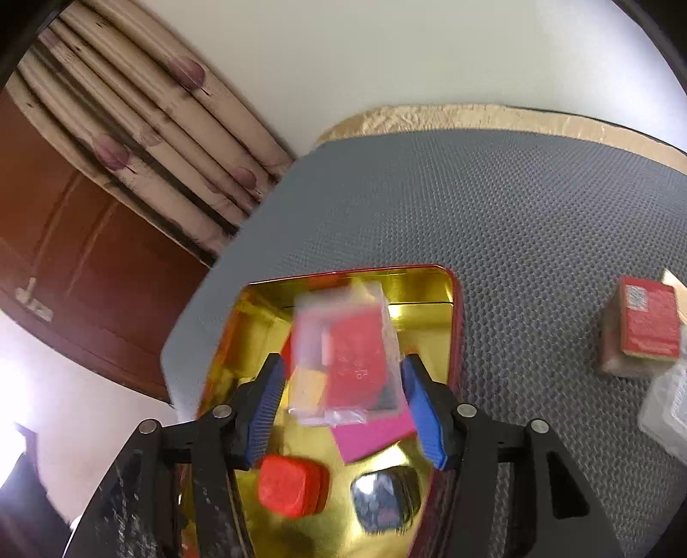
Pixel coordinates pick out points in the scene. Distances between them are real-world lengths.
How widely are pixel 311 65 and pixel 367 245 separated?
1.526ft

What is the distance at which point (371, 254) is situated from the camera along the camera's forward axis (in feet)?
0.898

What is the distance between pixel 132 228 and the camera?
607 millimetres

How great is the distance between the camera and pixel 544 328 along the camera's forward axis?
0.149 meters

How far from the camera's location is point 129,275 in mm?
632

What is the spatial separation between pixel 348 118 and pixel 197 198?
1.463 feet

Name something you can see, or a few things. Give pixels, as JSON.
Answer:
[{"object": "gold tray", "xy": [429, 285]}, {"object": "small see-through plastic case", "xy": [343, 356]}, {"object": "red-topped carton", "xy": [644, 326]}]

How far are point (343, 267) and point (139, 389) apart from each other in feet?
3.182

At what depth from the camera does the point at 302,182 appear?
0.456 m

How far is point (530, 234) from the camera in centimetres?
19.0

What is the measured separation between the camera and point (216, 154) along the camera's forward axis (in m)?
0.624

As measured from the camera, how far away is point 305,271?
31.4cm

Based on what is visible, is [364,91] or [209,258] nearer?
[364,91]

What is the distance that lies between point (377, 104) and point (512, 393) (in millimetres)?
554

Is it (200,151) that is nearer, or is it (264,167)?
(200,151)

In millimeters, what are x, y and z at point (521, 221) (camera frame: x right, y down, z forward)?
(165, -55, 201)

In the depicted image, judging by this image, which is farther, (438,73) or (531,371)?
(438,73)

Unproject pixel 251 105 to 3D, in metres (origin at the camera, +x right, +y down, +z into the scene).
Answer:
(-0.270, -0.521, 0.631)
